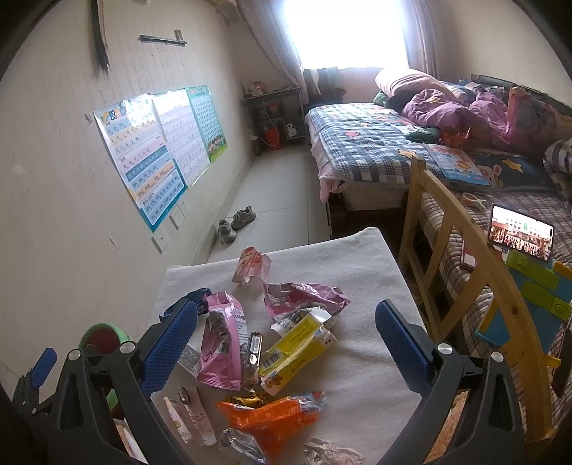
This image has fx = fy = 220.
pixel (379, 104) depth value - 1.671 metres
pixel (248, 313) depth value - 0.385 metres
pixel (414, 230) depth value - 0.664 metres
pixel (408, 293) depth value - 0.339 metres
pixel (301, 220) depth value - 1.321 metres
